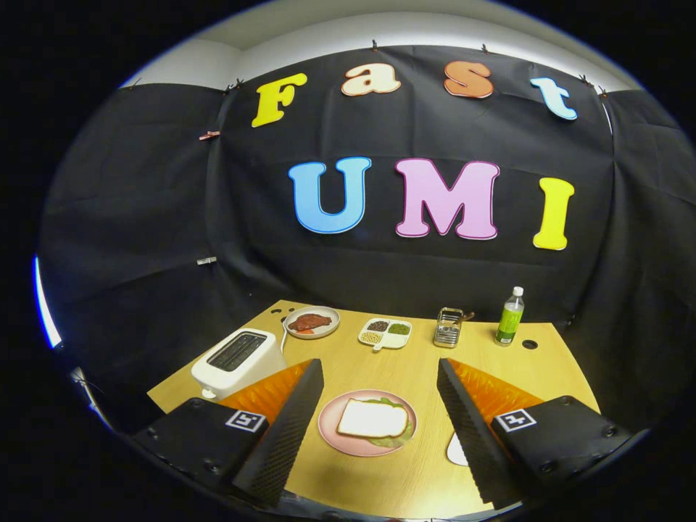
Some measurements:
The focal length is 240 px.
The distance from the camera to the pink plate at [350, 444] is 31 cm.
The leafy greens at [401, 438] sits 31 cm from the camera.
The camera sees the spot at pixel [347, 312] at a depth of 88 cm.
